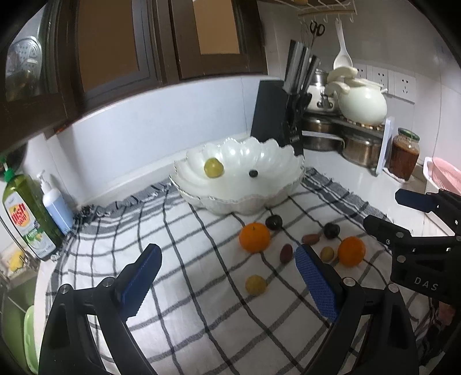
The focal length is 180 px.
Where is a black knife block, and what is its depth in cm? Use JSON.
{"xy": [274, 119], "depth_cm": 41.8}
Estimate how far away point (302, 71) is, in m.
0.31
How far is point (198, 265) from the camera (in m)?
0.25
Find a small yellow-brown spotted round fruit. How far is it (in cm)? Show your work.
Pixel: (213, 168)
Edges: (206, 161), (220, 176)
Apparent size = √((220 − 206)² + (176 − 161)²) = 21 px
Real size ≈ 5.0 cm
Depth = focal length × real size ÷ apparent size = 180 × 5.0 ÷ 21 = 42.9 cm
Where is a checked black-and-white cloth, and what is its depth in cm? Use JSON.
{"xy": [197, 322], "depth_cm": 17.7}
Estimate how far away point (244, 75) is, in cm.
51.9
